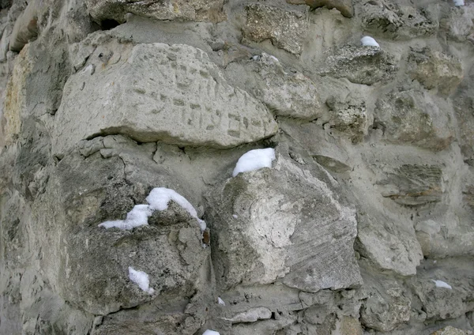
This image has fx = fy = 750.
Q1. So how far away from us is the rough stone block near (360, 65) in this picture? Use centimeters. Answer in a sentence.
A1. The scene depth at the rough stone block near (360, 65) is 193 cm.

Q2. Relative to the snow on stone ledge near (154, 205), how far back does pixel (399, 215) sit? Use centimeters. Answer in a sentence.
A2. The difference in camera distance, pixel (399, 215) minus the snow on stone ledge near (154, 205), is 48 cm.

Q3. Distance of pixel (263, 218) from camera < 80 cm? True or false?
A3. False.

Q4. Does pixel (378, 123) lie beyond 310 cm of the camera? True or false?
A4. False.

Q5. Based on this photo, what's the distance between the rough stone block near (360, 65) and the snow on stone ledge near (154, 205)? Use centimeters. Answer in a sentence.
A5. The Euclidean distance from the rough stone block near (360, 65) to the snow on stone ledge near (154, 205) measures 74 cm.

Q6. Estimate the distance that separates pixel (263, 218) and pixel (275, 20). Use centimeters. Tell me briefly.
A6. The distance separating pixel (263, 218) and pixel (275, 20) is roughly 50 cm.

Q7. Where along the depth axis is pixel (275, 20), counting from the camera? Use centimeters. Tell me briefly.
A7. Pixel (275, 20) appears at a camera distance of 179 cm.

